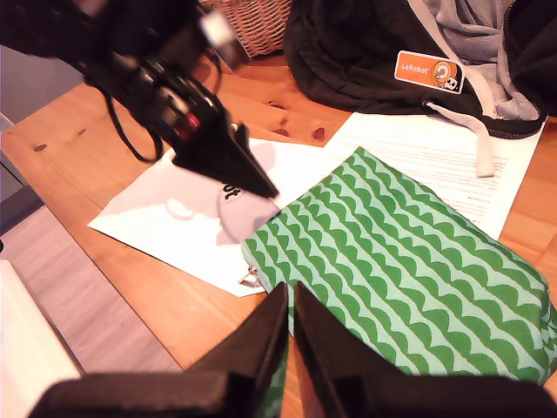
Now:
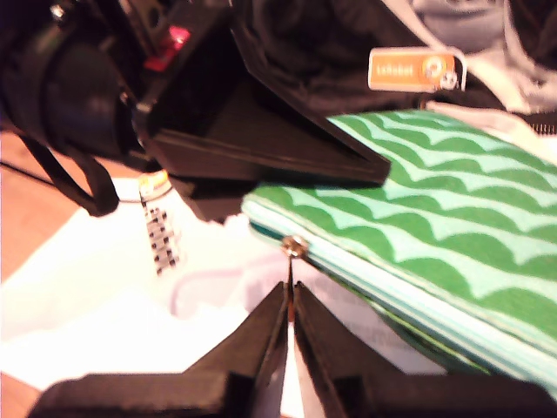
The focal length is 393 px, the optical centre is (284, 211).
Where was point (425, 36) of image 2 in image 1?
[441, 44]
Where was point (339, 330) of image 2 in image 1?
on the gripper
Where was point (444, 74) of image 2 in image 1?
[448, 77]
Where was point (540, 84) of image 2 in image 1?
[507, 99]
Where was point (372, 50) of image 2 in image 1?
[400, 51]
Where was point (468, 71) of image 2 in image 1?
[465, 79]
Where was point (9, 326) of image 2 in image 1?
[128, 217]
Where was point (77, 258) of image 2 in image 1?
[170, 180]
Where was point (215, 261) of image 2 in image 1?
hidden
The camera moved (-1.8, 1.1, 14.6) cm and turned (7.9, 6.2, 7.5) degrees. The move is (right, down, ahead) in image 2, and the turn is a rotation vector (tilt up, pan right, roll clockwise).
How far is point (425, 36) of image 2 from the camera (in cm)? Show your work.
Same point in image 1: (441, 44)
Lens distortion: small
With the camera's turn undone = (441, 44) rotated by (-7.9, -6.2, -7.5) degrees = (370, 94)
Disparity in y = 94 - 36 = 58 px
Pixels from centre = 94 - 211 = -117 px
Depth = (focal length × move down - pixels from centre × move ahead) / disparity = (393 × 1.1 - (-117) × 14.6) / 58 = (432.3 - (-1708.2)) / 58 = 2140.5 / 58 = 36.9 cm
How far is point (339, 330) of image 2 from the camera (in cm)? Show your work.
Same point in image 1: it moves with the camera, so can't triangulate
Depth ≈ 9.6 cm
